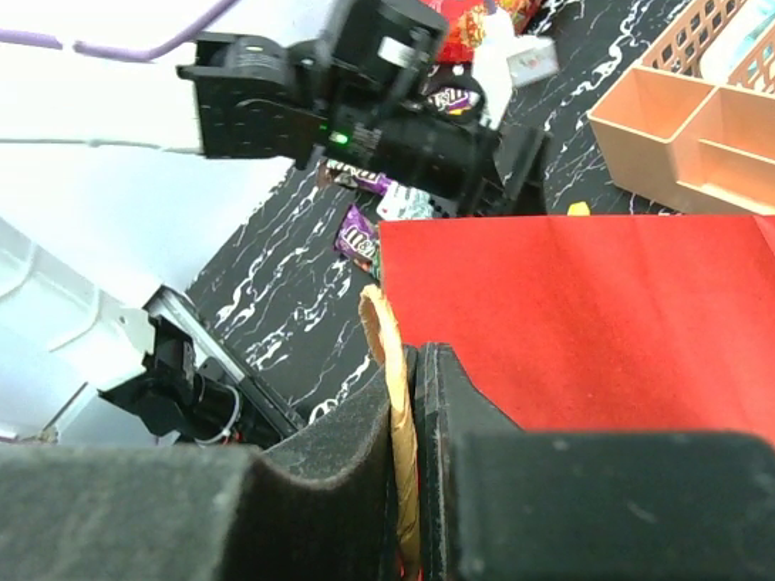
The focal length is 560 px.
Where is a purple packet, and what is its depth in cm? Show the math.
Pixel: (356, 239)
Endpoints: (350, 259), (368, 220)
Size in the image = √((368 - 350)² + (259 - 220)²) = 43 px
True size ≈ 5.0 cm
Depth = focal length × true size / size in the image = 560 × 5.0 / 43 = 65.1 cm
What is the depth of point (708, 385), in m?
0.224
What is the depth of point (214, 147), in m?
0.351
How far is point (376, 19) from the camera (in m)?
0.337
